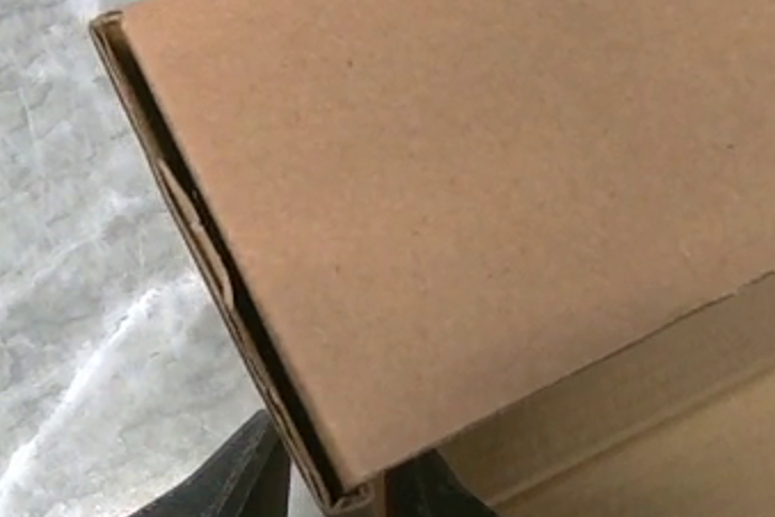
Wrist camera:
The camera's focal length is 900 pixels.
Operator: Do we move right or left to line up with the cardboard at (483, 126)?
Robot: The lateral correction needed for the cardboard at (483, 126) is to the right.
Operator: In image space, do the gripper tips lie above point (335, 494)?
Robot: Yes.
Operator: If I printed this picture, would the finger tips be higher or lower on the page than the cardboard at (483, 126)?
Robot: In the picture, the finger tips appear lower than the cardboard at (483, 126).
